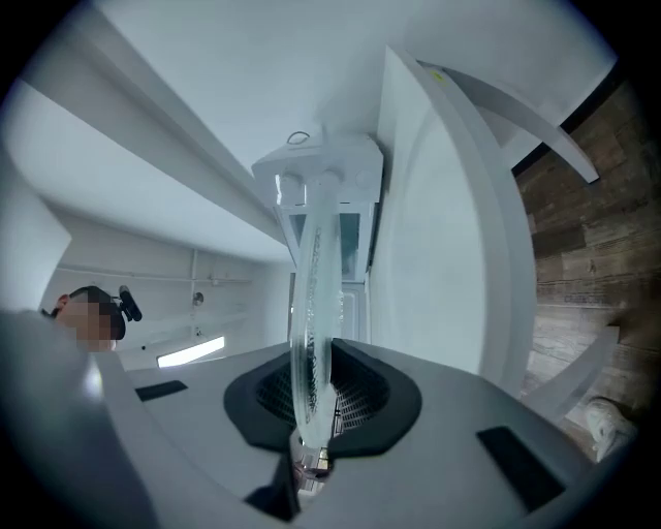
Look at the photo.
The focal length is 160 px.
nearer to lens (the plate / pixel <265, 175>):
The plate
pixel <251, 245> depth estimate:
1.62 m
measured depth of pixel <234, 330>:
3.16 m
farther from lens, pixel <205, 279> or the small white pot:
Not in view
